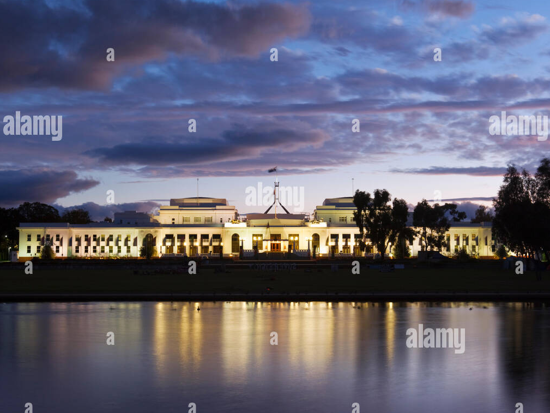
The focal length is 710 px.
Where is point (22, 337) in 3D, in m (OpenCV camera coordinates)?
(-7.57, 3.93, 21.13)

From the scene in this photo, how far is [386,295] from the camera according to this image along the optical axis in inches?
1432

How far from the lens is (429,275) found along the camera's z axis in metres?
66.3

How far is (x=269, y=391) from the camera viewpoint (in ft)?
43.6

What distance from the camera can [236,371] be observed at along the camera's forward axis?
607 inches

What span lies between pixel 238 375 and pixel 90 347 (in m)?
5.90

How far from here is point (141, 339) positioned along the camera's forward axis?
2063 cm

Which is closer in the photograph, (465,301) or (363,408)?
(363,408)

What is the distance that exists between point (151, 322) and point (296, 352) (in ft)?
29.3

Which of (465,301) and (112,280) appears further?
(112,280)

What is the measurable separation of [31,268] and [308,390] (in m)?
71.1

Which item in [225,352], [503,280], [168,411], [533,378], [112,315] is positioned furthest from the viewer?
[503,280]

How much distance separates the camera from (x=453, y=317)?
27.0 m

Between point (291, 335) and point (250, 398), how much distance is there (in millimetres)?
8885

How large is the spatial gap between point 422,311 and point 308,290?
13087 millimetres

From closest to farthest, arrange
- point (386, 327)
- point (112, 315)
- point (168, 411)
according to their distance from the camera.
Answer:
point (168, 411), point (386, 327), point (112, 315)

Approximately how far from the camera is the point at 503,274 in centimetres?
7075

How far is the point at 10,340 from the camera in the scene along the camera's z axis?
801 inches

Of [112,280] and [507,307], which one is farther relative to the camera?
[112,280]

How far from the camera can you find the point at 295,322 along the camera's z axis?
25552 mm

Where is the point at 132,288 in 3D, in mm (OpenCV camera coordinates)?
(-9160, 5248, 45232)

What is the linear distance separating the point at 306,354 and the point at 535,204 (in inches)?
2596

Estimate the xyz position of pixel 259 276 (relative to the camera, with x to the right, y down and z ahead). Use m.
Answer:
(-1.35, 6.24, 62.59)
